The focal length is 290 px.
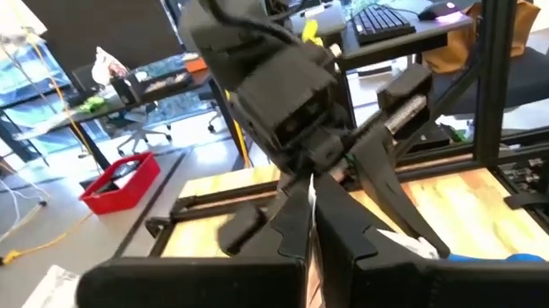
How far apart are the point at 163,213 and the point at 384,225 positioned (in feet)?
7.516

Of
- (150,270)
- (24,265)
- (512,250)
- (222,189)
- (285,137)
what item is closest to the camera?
(150,270)

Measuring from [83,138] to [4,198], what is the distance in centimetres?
197.8

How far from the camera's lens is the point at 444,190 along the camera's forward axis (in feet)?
1.832

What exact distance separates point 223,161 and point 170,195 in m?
0.526

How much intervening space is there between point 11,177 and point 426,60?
4968 mm

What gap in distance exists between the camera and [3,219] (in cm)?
295.2

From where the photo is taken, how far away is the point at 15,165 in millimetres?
3869

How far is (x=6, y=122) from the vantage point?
368.0 cm

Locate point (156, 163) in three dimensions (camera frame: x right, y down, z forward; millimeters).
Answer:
(-1152, 90, 2794)

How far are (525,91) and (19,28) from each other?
4355mm

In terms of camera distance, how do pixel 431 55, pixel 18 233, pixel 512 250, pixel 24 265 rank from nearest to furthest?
pixel 512 250
pixel 431 55
pixel 24 265
pixel 18 233

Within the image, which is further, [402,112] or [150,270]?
[402,112]

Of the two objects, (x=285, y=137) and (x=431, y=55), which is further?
(x=431, y=55)

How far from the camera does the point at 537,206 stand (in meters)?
0.466

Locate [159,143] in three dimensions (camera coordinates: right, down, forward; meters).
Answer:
(-1.378, -0.133, 3.447)

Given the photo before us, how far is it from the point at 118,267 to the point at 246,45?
7.20 inches

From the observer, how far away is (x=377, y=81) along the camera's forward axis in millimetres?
2808

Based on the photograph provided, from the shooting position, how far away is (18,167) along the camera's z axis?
3950 mm

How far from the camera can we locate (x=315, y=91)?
15.6 centimetres

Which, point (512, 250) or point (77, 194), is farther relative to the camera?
point (77, 194)

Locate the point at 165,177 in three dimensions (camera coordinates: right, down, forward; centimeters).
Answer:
(-100.7, 21.5, 263.9)

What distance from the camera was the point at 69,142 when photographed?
12.663 feet
